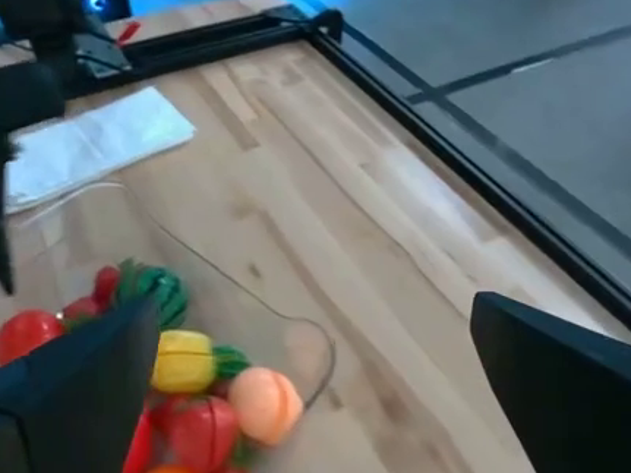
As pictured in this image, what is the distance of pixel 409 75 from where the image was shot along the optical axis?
7.814 feet

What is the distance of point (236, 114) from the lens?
62.6 cm

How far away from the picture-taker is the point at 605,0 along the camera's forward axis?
3092 mm

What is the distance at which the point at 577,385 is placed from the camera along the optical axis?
0.08 meters

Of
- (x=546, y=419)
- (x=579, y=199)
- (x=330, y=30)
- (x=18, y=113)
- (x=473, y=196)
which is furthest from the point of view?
(x=579, y=199)

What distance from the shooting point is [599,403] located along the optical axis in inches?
3.02

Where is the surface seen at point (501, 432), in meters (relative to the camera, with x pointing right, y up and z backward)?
(0.147, -0.155, -0.388)

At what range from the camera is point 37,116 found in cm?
20.6

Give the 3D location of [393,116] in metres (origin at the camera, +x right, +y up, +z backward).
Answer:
(0.103, 0.162, -0.648)

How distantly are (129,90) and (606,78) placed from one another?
8.475ft

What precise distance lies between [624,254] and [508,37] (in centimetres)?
153.5

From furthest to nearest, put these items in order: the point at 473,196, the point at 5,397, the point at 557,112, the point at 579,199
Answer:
the point at 557,112, the point at 579,199, the point at 473,196, the point at 5,397

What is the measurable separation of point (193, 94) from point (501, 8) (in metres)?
2.89

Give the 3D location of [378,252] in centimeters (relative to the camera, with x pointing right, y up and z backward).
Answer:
(6.3, -1.6, -49.5)

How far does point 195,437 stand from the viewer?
0.31 m

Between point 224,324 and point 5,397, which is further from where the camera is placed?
point 224,324

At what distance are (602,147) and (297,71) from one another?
188.6 cm

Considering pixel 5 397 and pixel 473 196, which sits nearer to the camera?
pixel 5 397

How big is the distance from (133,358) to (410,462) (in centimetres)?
33.4

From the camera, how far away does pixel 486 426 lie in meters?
0.39

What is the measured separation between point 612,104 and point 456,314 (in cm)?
236.7

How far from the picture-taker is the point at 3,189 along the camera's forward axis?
22.4cm

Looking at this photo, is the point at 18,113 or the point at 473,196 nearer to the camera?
the point at 18,113
